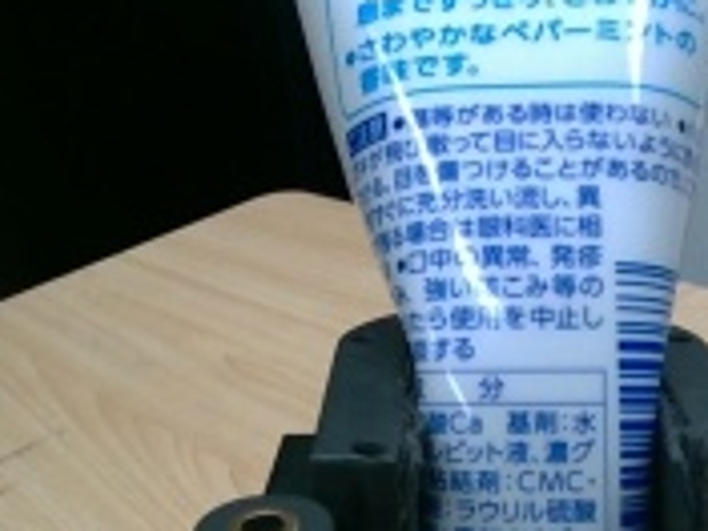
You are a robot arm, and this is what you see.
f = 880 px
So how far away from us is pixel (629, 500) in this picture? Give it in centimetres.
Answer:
~8.3cm
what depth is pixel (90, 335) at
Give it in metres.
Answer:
~0.447m
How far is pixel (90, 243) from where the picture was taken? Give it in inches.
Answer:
~52.7in
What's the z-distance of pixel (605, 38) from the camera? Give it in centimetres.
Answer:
~8.5cm
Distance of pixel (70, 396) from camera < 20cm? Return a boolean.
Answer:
false
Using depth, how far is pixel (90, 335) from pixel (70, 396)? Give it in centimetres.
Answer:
~5.8cm
